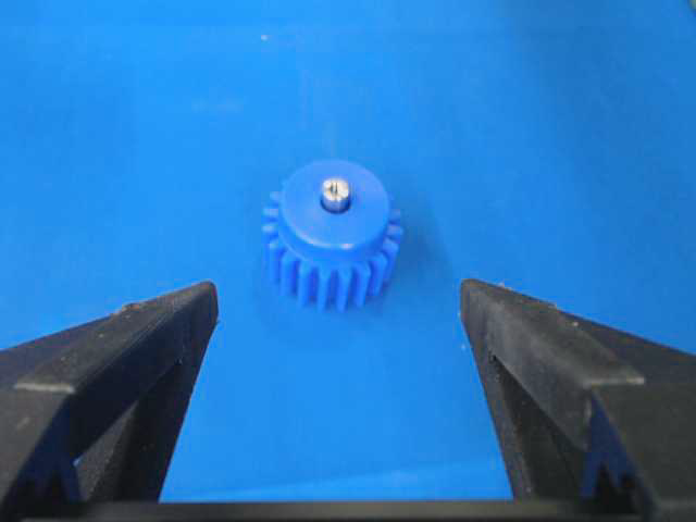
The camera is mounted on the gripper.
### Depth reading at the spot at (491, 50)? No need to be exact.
435 mm

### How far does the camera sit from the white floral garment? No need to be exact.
white floral garment not found

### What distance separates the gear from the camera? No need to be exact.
299 mm

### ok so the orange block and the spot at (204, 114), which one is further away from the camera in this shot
can't see any orange block

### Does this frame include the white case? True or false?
false

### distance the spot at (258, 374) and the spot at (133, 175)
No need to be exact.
128 mm

